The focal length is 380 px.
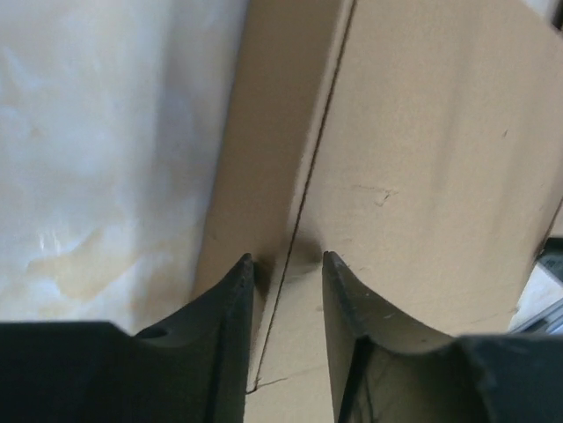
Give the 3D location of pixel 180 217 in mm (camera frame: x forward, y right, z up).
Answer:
(181, -47, -3)

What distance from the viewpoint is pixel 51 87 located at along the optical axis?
5.30 inches

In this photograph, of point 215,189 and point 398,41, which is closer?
point 398,41

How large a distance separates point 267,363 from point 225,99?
11.6cm

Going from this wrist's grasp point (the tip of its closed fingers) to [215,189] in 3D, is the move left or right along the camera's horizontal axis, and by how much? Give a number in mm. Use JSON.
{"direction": "left", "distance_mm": 35}

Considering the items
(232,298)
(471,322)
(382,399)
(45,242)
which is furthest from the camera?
(471,322)

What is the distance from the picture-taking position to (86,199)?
6.10 inches

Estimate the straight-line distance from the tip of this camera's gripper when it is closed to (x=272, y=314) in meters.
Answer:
0.02

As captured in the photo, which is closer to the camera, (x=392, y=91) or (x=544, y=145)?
(x=392, y=91)

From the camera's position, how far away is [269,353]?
0.16 meters

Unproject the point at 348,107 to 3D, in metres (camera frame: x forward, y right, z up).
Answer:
(0.134, 0.024, 0.037)

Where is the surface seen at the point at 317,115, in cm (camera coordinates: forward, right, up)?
(12.7, 1.2, 3.2)

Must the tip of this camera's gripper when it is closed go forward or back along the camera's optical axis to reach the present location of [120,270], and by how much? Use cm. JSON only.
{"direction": "forward", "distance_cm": 2.5}

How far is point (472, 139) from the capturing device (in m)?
0.19

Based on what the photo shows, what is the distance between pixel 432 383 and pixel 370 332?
30 millimetres

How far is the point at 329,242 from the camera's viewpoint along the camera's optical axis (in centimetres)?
15.4

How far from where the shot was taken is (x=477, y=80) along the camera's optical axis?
17.1cm

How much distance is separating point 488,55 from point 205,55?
127mm

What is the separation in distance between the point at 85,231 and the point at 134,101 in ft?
0.19

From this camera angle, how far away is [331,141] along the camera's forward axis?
135 millimetres

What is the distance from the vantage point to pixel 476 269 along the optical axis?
0.803 ft

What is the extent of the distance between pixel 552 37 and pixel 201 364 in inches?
9.32

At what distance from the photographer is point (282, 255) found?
0.465 feet

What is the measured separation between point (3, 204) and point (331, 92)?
0.12 metres

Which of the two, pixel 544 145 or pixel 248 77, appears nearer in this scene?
pixel 248 77

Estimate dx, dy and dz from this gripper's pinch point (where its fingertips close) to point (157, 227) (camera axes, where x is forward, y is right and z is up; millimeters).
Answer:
(27, -61, 12)

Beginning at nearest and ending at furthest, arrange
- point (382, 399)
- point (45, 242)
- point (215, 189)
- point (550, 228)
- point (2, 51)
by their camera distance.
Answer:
1. point (382, 399)
2. point (2, 51)
3. point (45, 242)
4. point (215, 189)
5. point (550, 228)
